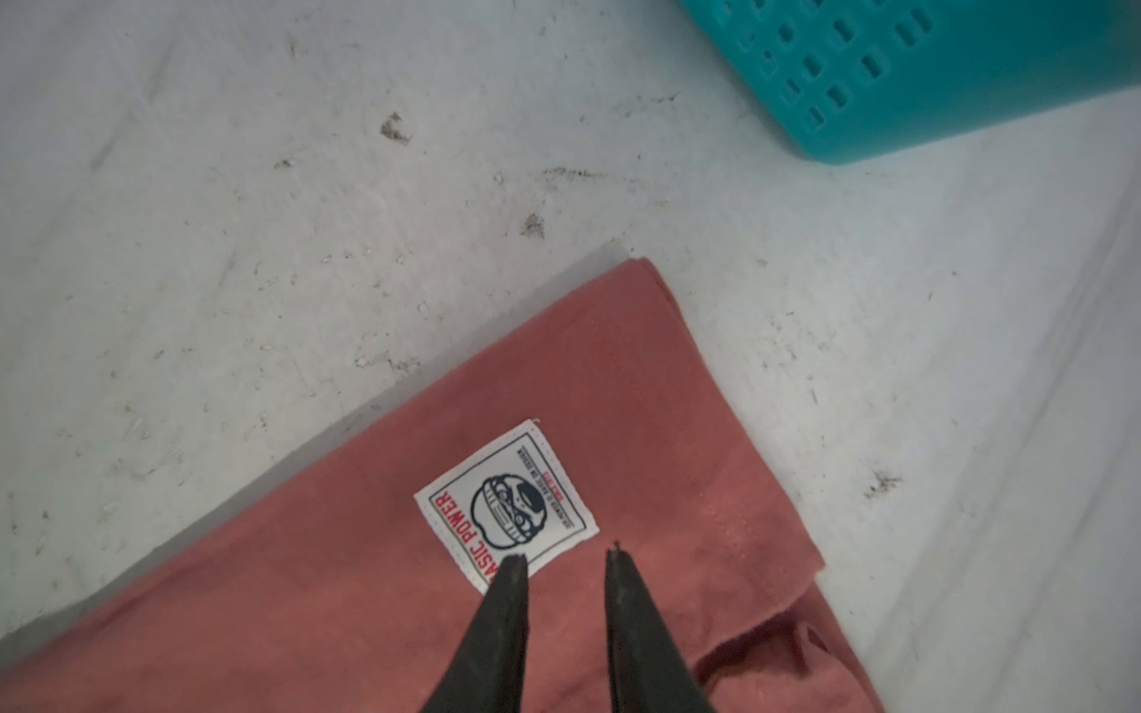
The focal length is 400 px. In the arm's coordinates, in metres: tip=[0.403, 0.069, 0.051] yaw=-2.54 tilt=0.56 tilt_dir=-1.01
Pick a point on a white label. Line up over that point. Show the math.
White label: at (505, 506)
Going straight down, the gripper lands at: (563, 528)
Offset right in the image ≈ -0.018 m
Offset up in the image ≈ 0.007 m
Image right, in the arm's axes = (cos(yaw), sin(yaw)) = (cos(-2.54), sin(-2.54)) = (-0.824, -0.566)
Image up, in the arm's axes = (-sin(yaw), cos(yaw)) = (0.566, -0.824)
Move = offset right · image right + offset up · image up = -0.018 · (-0.824, -0.566) + 0.007 · (0.566, -0.824) = (0.019, 0.004) m
Target = tip + move = (0.403, 0.069) + (0.019, 0.004) = (0.422, 0.073) m
Distance to move = √(0.019² + 0.004²) = 0.019 m
Lined up before the move (within 0.02 m)? 0.019 < 0.02, so yes
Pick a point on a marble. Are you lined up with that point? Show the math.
Marble: at (306, 189)
Going straight down, the gripper lands at: (563, 528)
Offset right in the image ≈ -0.086 m
Offset up in the image ≈ 0.104 m
Image right, in the arm's axes = (cos(yaw), sin(yaw)) = (cos(-2.54), sin(-2.54)) = (-0.824, -0.566)
Image up, in the arm's axes = (-sin(yaw), cos(yaw)) = (0.566, -0.824)
Move = offset right · image right + offset up · image up = -0.086 · (-0.824, -0.566) + 0.104 · (0.566, -0.824) = (0.130, -0.037) m
Target = tip + move = (0.403, 0.069) + (0.130, -0.037) = (0.533, 0.032) m
Distance to move = √(0.130² + (-0.037)²) = 0.135 m
Lined up (within 0.02 m)? 0.135 ≥ 0.02, so no
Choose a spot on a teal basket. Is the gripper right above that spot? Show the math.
Teal basket: at (873, 78)
Going straight down, the gripper lands at: (563, 528)
Offset right in the image ≈ 0.076 m
Offset up in the image ≈ 0.115 m
Image right, in the arm's axes = (cos(yaw), sin(yaw)) = (cos(-2.54), sin(-2.54)) = (-0.824, -0.566)
Image up, in the arm's axes = (-sin(yaw), cos(yaw)) = (0.566, -0.824)
Move = offset right · image right + offset up · image up = 0.076 · (-0.824, -0.566) + 0.115 · (0.566, -0.824) = (0.002, -0.138) m
Target = tip + move = (0.403, 0.069) + (0.002, -0.138) = (0.405, -0.069) m
Distance to move = √(0.002² + (-0.138)²) = 0.138 m
Lined up (within 0.02 m)? 0.138 ≥ 0.02, so no
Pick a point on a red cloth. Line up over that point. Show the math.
Red cloth: at (315, 607)
Going straight down, the gripper lands at: (563, 528)
Offset right in the image ≈ -0.078 m
Offset up in the image ≈ -0.022 m
Image right, in the arm's axes = (cos(yaw), sin(yaw)) = (cos(-2.54), sin(-2.54)) = (-0.824, -0.566)
Image up, in the arm's axes = (-sin(yaw), cos(yaw)) = (0.566, -0.824)
Move = offset right · image right + offset up · image up = -0.078 · (-0.824, -0.566) + (-0.022) · (0.566, -0.824) = (0.052, 0.062) m
Target = tip + move = (0.403, 0.069) + (0.052, 0.062) = (0.455, 0.131) m
Distance to move = √(0.052² + 0.062²) = 0.081 m
Lined up before the move (within 0.02 m)? 0.081 ≥ 0.02, so no
